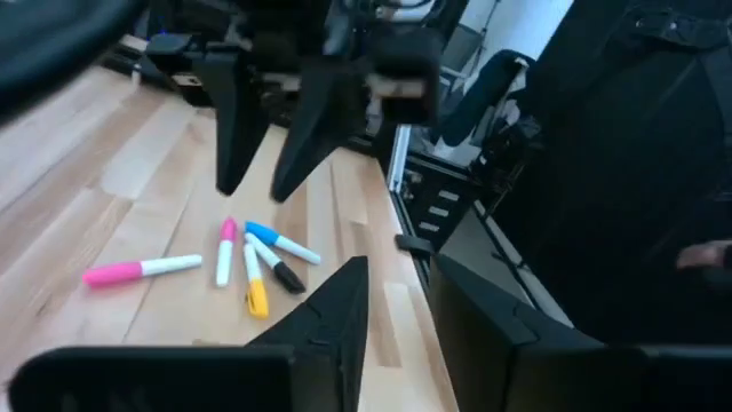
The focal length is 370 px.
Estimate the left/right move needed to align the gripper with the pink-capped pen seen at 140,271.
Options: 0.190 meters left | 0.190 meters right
0.190 meters left
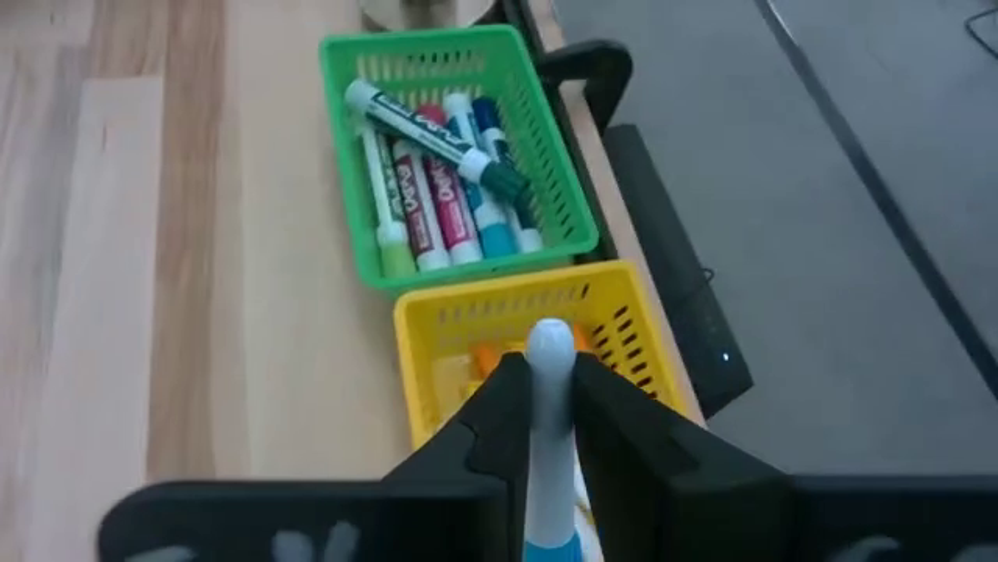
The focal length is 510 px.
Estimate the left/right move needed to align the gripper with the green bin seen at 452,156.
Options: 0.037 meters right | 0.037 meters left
0.037 meters left
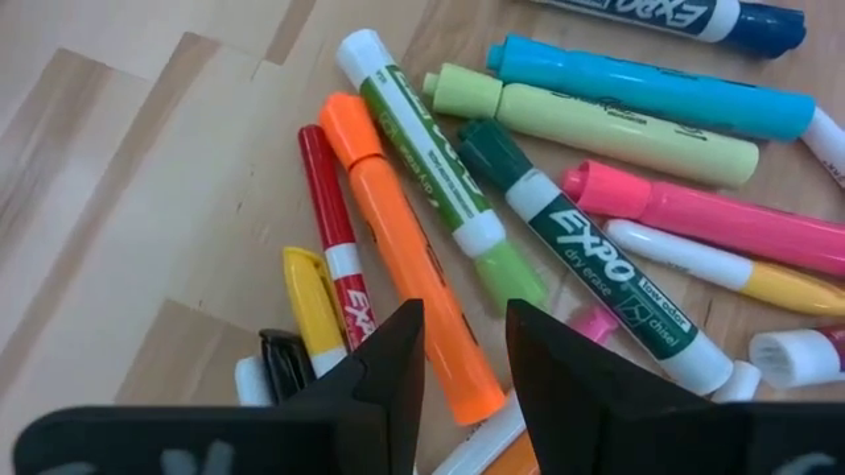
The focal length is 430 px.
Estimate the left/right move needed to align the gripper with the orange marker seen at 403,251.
0.018 meters left
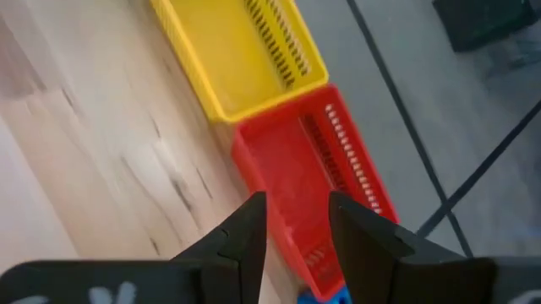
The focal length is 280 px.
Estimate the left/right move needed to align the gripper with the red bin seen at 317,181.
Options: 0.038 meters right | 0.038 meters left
0.038 meters right
